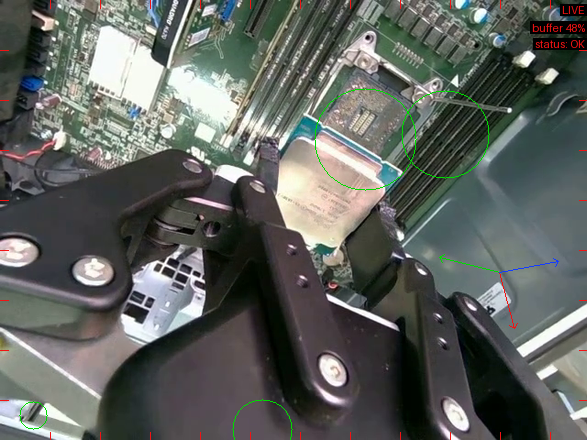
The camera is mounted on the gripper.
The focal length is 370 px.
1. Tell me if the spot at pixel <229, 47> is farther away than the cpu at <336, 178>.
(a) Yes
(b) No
a
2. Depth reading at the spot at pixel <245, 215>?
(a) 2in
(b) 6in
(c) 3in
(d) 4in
d
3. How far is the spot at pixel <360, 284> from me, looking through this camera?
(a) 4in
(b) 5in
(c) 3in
b
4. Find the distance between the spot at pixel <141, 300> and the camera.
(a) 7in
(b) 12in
b
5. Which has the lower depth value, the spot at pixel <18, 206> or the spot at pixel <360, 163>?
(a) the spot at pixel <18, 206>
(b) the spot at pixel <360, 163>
a
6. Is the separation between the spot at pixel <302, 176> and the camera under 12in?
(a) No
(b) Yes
b
